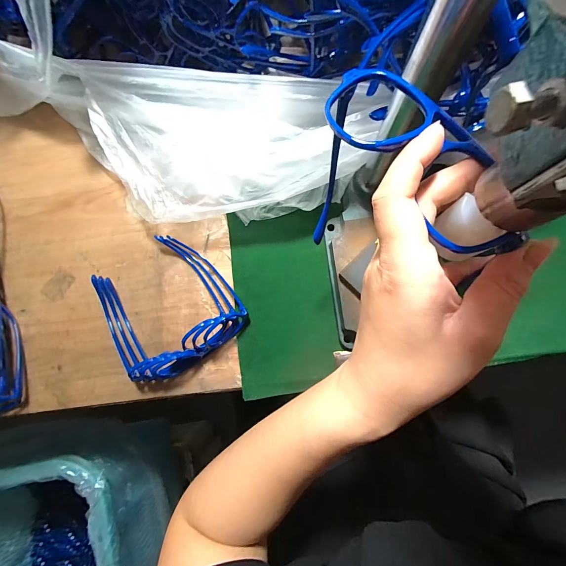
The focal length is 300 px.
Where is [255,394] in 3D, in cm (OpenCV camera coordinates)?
(-3.0, 12.2, 33.0)

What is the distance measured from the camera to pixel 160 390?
0.349 metres

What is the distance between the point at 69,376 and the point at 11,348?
0.081 m

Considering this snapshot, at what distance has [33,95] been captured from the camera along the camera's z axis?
1.191 ft

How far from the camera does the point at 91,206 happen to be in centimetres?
38.7

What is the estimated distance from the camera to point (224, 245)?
36.3 centimetres

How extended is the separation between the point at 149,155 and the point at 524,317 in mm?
443

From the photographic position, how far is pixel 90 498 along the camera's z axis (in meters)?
0.442

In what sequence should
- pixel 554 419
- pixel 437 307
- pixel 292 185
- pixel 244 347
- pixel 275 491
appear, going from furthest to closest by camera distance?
pixel 554 419
pixel 244 347
pixel 292 185
pixel 275 491
pixel 437 307

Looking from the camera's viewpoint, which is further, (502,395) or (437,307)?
(502,395)

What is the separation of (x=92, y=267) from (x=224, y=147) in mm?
221

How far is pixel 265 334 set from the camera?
1.138 feet

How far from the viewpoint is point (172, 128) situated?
329mm

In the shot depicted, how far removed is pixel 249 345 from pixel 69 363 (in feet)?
0.707

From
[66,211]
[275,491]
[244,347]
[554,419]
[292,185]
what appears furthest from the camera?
[554,419]

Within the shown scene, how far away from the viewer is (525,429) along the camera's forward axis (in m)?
1.057

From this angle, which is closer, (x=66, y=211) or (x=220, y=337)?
(x=220, y=337)

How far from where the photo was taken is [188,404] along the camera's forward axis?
72.2cm

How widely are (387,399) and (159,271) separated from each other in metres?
0.306

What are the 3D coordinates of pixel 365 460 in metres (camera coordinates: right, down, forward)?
(0.096, 0.206, 0.351)

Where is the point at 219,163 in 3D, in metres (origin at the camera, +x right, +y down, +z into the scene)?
(-0.069, -0.129, 0.326)

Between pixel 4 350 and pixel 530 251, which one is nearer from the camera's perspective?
pixel 530 251

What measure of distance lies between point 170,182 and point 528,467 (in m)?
1.416
